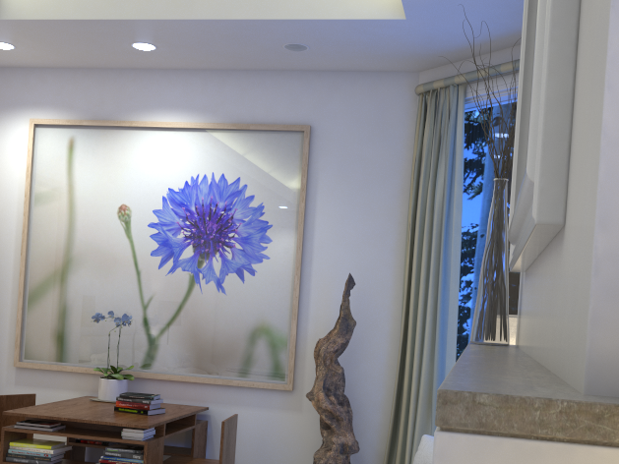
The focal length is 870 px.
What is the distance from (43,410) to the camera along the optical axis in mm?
4227

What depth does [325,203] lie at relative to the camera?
15.8 feet

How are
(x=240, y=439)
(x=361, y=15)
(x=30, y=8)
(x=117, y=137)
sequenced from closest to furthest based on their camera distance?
(x=361, y=15), (x=30, y=8), (x=240, y=439), (x=117, y=137)

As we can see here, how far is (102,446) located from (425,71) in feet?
8.80

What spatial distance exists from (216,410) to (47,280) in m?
1.26

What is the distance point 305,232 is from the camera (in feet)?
15.8

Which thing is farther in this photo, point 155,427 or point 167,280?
point 167,280

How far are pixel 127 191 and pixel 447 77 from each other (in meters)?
1.90

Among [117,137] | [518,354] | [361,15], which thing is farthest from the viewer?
[117,137]

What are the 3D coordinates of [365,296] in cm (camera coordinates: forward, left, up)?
(472, -30, -35)

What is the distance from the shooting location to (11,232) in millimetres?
5176

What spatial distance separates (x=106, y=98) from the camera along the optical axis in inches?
202

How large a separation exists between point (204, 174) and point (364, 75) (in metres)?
1.04

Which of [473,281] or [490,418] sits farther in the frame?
[473,281]

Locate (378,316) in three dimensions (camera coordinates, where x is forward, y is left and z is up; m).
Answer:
(4.70, -0.37, -0.46)

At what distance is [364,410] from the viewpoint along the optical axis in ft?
15.3

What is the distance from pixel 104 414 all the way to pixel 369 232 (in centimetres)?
169

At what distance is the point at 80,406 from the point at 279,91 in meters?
2.03

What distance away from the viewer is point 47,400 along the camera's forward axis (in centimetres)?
503

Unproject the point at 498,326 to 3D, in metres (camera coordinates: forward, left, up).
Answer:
(1.77, -0.39, -0.19)

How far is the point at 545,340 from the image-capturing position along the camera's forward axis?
3.34 feet

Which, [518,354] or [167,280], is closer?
[518,354]

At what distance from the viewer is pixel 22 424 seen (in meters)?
4.12
